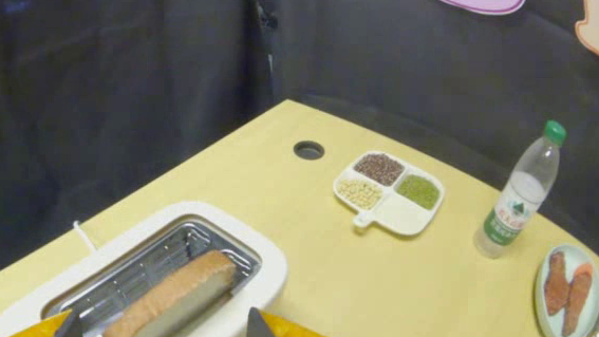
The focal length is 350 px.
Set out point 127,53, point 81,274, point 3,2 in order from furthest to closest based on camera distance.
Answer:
point 127,53
point 3,2
point 81,274

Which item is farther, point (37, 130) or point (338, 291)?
point (37, 130)

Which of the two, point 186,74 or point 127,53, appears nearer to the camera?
point 127,53

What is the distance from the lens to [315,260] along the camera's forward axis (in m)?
0.429

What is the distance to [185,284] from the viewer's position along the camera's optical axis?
0.143 metres

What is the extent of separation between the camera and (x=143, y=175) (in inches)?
29.77

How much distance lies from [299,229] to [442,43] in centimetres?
50.5

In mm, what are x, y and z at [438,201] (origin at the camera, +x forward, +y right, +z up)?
(518, 226, -53)

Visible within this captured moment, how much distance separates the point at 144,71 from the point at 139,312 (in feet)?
2.151

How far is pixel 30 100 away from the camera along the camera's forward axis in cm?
47.0

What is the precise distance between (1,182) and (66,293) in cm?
51.4

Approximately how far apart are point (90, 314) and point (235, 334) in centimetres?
9.4

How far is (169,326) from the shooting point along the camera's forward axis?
0.479 feet

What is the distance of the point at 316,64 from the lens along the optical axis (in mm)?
789

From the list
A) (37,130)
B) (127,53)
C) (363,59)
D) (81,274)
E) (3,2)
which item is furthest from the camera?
(363,59)

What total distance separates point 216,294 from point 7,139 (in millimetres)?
567

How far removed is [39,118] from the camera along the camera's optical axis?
1.638 ft

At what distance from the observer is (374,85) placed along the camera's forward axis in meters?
0.756

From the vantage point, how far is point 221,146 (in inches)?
24.30

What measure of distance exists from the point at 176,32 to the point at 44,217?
552 millimetres

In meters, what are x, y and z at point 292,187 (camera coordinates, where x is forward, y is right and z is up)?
(0.539, -0.011, -0.033)

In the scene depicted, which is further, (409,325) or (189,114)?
(189,114)

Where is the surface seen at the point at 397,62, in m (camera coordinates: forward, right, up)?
(0.699, 0.227, 0.252)
